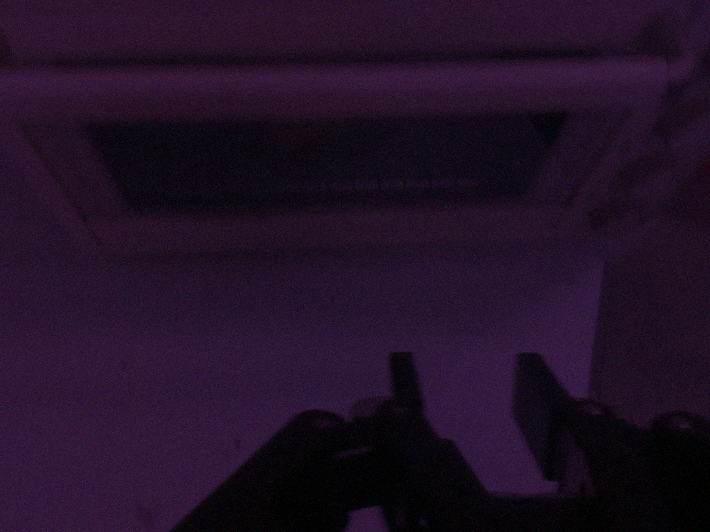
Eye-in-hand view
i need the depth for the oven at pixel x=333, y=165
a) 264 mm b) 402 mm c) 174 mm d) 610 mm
d)
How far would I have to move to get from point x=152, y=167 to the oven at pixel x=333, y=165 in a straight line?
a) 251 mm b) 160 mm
b)
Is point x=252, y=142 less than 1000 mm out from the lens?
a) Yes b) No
a)
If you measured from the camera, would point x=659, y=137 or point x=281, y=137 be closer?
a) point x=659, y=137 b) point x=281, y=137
a)
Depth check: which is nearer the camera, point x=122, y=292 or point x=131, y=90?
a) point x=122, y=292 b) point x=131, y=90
b)
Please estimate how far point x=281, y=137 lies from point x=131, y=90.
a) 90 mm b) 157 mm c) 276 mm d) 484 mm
c)
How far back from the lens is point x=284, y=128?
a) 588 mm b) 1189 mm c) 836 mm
a)
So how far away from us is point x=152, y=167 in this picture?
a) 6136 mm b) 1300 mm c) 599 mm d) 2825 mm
c)
